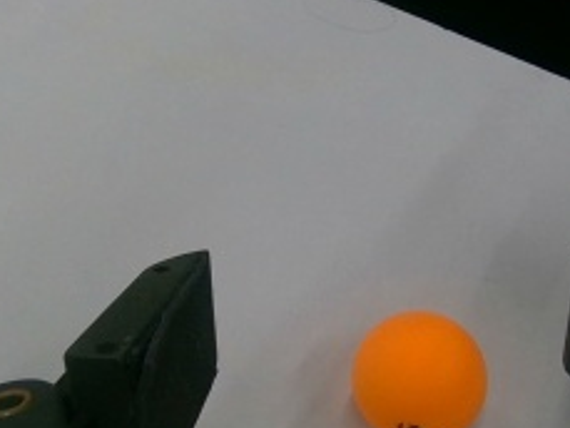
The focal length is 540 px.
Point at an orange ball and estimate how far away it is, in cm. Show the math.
Position in the image: (419, 379)
Edge pixels: (354, 378), (486, 378)
Span in pixels = 486 - 354 = 132 px
Physical span ≈ 3.7 cm
Distance from the camera = focal length · physical span / span in pixels = 540 · 3.7 / 132 = 15.1 cm
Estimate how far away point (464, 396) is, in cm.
14.9
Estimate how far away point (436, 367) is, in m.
0.147
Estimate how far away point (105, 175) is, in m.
0.218
